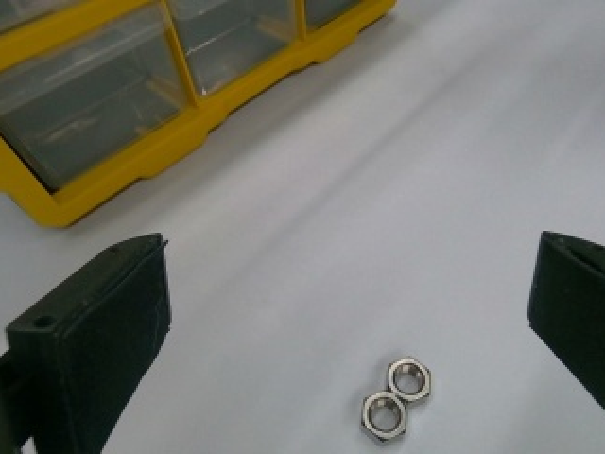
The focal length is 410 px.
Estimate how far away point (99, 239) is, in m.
0.28
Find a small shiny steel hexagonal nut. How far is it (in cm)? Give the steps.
Pixel: (407, 366)
Edges: (409, 358), (409, 403)
Apparent size = 403 - 358 = 45 px
Actual size ≈ 2.1 cm
Depth = focal length * actual size / apparent size = 410 * 2.1 / 45 = 19.1 cm
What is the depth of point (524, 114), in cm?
32.5
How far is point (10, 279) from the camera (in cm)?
26.1
